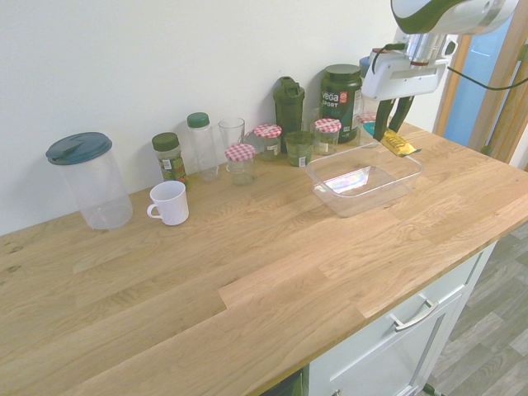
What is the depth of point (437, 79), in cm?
66.0
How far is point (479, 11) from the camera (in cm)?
44.6
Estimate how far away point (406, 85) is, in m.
0.620
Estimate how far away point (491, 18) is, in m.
0.459
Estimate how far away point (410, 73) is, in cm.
61.0
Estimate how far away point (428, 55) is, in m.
0.569
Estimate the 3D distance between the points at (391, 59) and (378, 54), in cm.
2.5
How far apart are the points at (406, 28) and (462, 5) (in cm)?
7.0
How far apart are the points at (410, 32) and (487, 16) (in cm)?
10.2
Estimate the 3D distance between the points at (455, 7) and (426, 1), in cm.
4.2
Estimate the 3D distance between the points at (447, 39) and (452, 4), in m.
0.190
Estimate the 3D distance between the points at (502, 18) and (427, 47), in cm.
11.3
